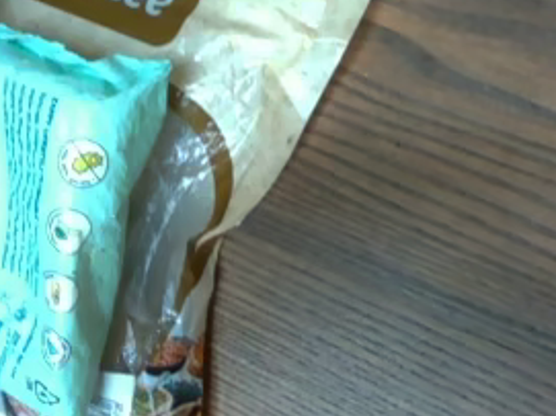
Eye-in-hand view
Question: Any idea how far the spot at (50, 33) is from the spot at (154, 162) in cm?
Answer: 5.2 cm

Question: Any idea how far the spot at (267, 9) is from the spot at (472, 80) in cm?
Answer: 6.1 cm

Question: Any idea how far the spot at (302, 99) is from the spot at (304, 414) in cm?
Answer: 10.8 cm

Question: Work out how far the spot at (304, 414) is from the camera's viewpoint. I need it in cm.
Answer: 22.8 cm

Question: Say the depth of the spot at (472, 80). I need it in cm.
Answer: 18.6 cm

